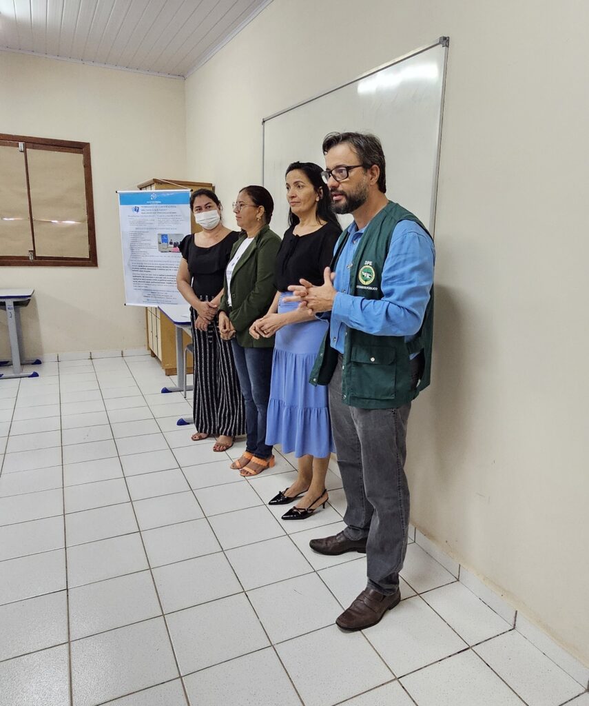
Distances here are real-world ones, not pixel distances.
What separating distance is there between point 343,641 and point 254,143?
3.18m

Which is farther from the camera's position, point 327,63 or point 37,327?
point 37,327

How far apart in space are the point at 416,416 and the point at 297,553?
791 millimetres

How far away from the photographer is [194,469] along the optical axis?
2814mm

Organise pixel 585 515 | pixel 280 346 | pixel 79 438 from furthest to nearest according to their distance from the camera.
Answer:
pixel 79 438
pixel 280 346
pixel 585 515

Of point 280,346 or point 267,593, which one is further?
point 280,346

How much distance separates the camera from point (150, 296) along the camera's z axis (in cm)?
407

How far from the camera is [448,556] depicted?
198 cm

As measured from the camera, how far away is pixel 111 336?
530cm

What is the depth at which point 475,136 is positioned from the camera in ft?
5.64

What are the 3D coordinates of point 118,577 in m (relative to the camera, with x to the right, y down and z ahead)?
(-0.70, 0.89, 1.90)

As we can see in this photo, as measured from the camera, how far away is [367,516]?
2.04 metres

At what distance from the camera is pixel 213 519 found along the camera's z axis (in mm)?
2307

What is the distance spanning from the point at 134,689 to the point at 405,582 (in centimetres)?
104

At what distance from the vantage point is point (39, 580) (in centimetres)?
187

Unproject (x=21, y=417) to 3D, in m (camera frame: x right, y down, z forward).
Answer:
(-2.02, 0.48, 3.54)

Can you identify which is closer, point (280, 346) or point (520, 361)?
point (520, 361)

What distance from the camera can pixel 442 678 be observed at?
1481mm

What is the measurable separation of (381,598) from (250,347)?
1341 mm

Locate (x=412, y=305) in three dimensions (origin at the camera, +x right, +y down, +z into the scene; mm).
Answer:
(353, -141, 1431)

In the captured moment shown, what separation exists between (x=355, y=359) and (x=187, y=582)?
1.12m

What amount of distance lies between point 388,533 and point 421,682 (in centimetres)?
44

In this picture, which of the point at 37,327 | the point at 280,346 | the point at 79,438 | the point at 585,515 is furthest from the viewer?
the point at 37,327
